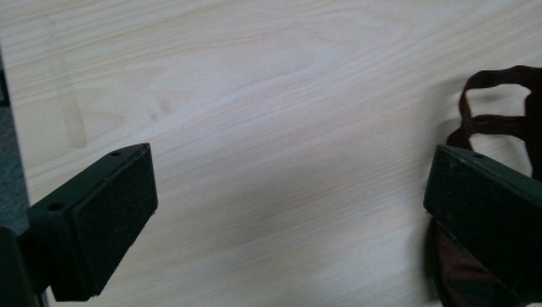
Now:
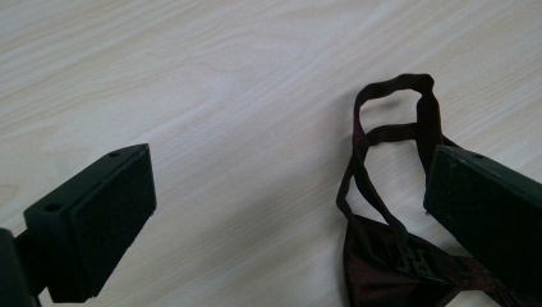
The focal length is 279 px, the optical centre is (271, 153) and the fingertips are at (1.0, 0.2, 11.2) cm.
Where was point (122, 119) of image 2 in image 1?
[225, 70]
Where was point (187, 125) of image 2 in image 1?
[288, 86]
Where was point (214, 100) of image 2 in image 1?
[316, 66]
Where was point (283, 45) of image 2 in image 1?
[388, 25]
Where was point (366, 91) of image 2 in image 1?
[476, 77]
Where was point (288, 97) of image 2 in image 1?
[388, 75]
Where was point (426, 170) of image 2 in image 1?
[533, 164]
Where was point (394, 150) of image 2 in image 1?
[489, 143]
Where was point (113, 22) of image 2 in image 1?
out of view
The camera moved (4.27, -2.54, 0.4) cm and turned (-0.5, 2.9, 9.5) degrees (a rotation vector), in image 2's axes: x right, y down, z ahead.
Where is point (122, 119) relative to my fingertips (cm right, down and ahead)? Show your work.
Same point in image 1: (225, 70)
Lens distortion: small
Corrected for the turn = (225, 70) rotated by (0.5, -2.9, -9.5) degrees = (197, 76)
Parallax in x = 197 - 122 = 75 px
Pixels from centre = 197 - 271 = -74 px
Depth = (focal length * move right - pixels from centre * move ahead) / parallax = (279 * 4.27 - (-74) * 0.4) / 75 = (1191.33 - (-29.6)) / 75 = 1220.93 / 75 = 16.3 cm
Right of the camera = (x - centre x) * depth / focal length = (122 - 271) * 16.3 / 279 = -8.7 cm
Down from the camera = (y - centre y) * depth / focal length = (119 - 153) * 16.3 / 279 = -2.0 cm
Offset = (right, down, depth) - fingertips = (-8.7, -2.0, 16.3) - (1.0, 0.2, 11.2) = (-9.7, -2.2, 5.1) cm
Between the fingers? no
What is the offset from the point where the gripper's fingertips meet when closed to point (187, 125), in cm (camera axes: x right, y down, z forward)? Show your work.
Same point in image 1: (288, 86)
Lens distortion: small
Corrected for the turn = (288, 86) rotated by (0.5, -2.9, -9.5) degrees = (262, 83)
Parallax in x = 262 - 187 = 75 px
Pixels from centre = 262 - 271 = -9 px
Depth = (focal length * move right - pixels from centre * move ahead) / parallax = (279 * 4.27 - (-9) * 0.4) / 75 = (1191.33 - (-3.6)) / 75 = 1194.93 / 75 = 15.9 cm
Right of the camera = (x - centre x) * depth / focal length = (187 - 271) * 15.9 / 279 = -4.8 cm
Down from the camera = (y - centre y) * depth / focal length = (125 - 153) * 15.9 / 279 = -1.6 cm
Offset = (right, down, depth) - fingertips = (-4.8, -1.6, 15.9) - (1.0, 0.2, 11.2) = (-5.8, -1.8, 4.7) cm
Between the fingers? no
